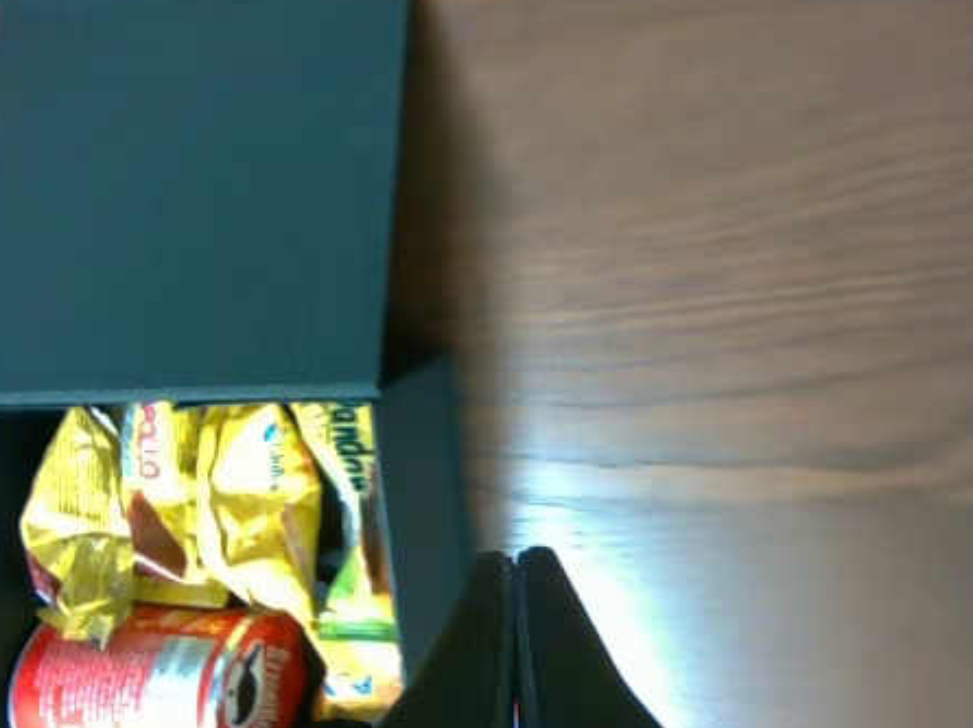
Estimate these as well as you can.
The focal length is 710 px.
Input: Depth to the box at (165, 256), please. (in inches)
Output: Roughly 10.2 inches from the viewpoint.
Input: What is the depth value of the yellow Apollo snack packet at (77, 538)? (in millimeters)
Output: Looks like 307 millimeters.
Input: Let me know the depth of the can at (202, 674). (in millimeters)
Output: Roughly 285 millimeters from the viewpoint.
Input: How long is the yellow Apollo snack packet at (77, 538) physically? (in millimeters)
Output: Around 94 millimeters long.
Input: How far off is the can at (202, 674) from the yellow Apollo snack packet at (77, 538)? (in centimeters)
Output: Roughly 8.3 centimeters in a straight line.
